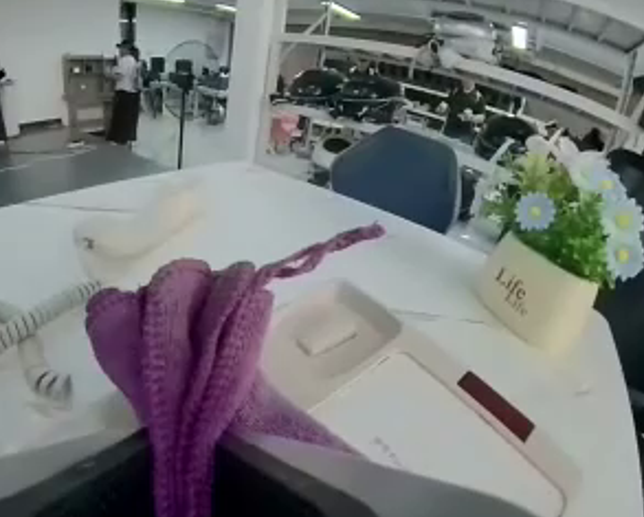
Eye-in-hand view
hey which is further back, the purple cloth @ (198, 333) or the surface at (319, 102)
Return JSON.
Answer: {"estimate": "surface at (319, 102)"}
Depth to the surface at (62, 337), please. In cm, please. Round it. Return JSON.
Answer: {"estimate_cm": 18}
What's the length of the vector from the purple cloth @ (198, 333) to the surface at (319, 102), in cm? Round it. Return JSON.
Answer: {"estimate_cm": 215}
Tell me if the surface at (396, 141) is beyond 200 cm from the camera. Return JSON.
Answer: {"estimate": false}
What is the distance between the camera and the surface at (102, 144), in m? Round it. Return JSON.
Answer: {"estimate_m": 3.28}
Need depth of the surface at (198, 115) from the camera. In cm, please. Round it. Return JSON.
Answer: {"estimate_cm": 474}
